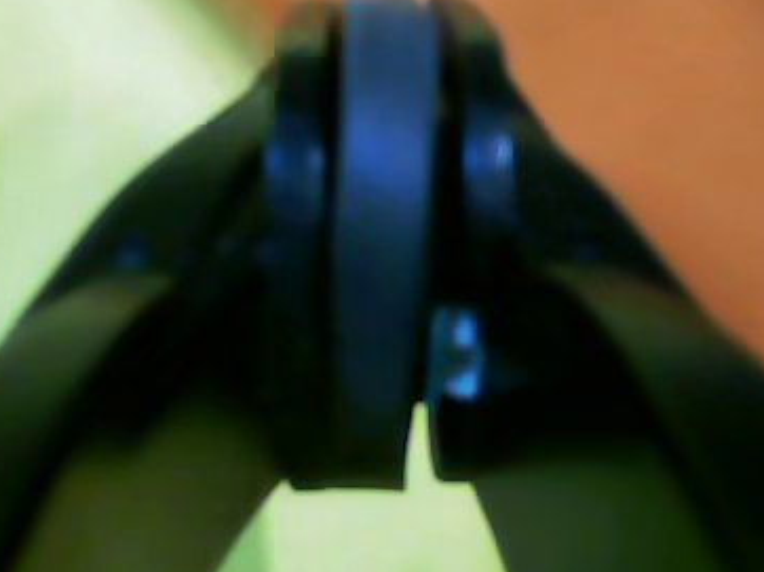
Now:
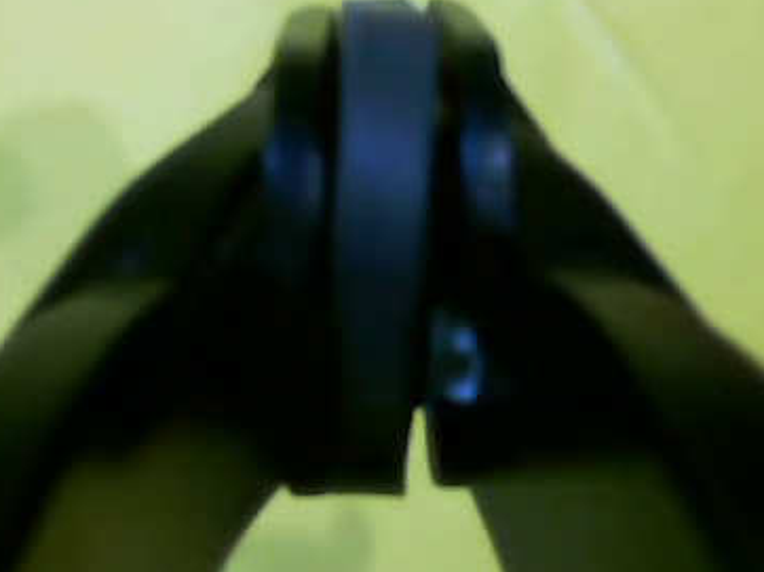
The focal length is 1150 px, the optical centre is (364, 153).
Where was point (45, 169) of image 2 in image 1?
out of view
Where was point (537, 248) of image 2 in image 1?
on the gripper
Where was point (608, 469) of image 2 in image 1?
on the gripper
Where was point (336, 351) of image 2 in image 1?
on the gripper
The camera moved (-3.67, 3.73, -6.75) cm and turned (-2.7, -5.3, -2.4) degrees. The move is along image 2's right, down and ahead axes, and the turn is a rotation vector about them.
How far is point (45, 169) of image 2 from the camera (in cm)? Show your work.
Same point in image 1: out of view, so can't triangulate
Depth: about 19.4 cm
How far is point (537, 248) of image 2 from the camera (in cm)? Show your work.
Same point in image 1: it moves with the camera, so can't triangulate
Depth: about 8.7 cm
